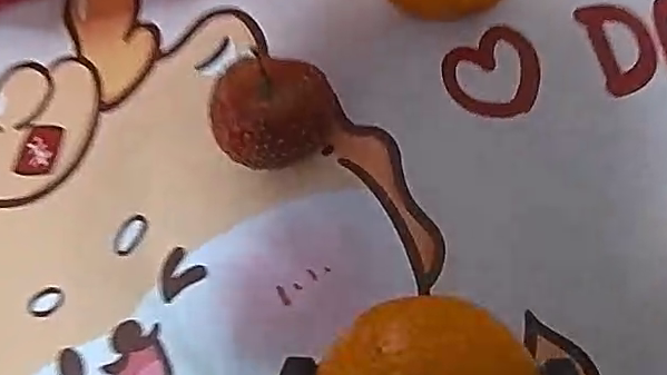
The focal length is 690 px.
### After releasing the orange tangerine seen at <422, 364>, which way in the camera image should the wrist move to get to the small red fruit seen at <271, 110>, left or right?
Left.

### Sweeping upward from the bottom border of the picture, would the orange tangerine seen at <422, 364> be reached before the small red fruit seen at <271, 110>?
Yes.

